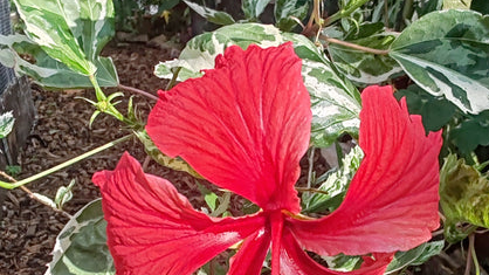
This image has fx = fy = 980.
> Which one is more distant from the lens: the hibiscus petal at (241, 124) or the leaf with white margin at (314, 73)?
leaf with white margin
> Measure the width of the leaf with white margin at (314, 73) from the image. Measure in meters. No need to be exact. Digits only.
0.04
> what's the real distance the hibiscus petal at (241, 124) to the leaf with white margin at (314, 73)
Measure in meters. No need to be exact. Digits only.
0.07
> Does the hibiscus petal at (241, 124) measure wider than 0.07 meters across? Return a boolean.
False
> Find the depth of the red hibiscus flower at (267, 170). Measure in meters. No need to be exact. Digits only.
0.33
